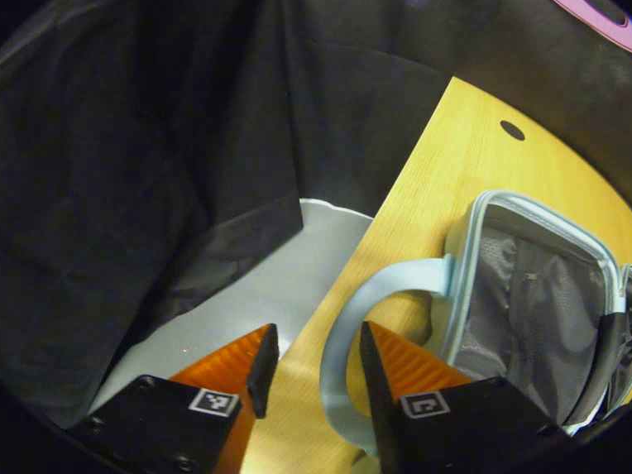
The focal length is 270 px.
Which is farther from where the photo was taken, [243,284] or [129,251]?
[243,284]

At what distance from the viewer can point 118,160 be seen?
0.415 metres

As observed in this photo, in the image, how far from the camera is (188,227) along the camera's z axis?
27.45 inches

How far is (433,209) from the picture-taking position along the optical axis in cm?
24.9

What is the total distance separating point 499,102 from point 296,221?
78.5 centimetres

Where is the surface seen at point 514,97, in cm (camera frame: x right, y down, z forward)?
(42.4, -33.1, 36.8)

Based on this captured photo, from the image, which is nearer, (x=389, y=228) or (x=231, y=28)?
(x=389, y=228)

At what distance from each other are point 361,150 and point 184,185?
0.501 m

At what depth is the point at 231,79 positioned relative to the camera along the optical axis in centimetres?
45.5

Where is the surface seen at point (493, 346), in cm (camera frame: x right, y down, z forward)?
(14.5, 10.6, 16.6)

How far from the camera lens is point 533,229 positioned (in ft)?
0.610

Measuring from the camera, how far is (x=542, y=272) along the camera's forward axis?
18.4 cm

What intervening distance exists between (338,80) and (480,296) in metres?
0.590

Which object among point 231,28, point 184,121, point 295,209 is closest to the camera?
point 231,28

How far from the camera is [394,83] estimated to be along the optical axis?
48.7 cm

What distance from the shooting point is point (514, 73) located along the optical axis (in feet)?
1.032

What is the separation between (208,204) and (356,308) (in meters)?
0.649

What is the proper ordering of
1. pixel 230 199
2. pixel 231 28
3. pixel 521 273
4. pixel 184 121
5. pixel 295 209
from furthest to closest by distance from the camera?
pixel 295 209, pixel 230 199, pixel 184 121, pixel 231 28, pixel 521 273

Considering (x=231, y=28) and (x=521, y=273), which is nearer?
(x=521, y=273)

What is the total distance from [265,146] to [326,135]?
0.184m

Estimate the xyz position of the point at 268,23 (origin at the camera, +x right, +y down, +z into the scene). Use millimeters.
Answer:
(-106, -501, 372)

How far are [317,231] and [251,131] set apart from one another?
0.537 metres

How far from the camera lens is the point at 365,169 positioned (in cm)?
79.0
